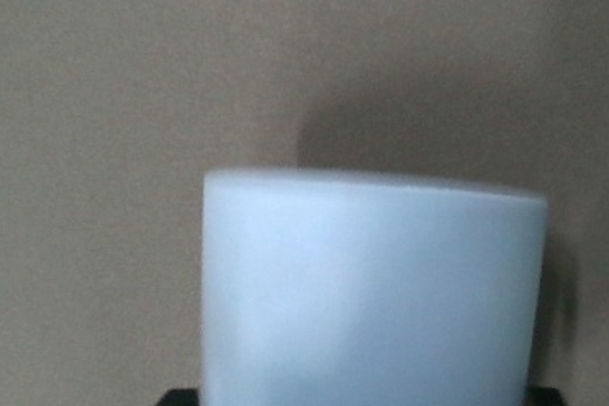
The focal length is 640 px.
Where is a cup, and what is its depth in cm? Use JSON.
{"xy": [372, 298], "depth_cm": 11.2}
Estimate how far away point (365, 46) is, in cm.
17.7
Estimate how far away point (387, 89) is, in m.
0.18
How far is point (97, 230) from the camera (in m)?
0.19
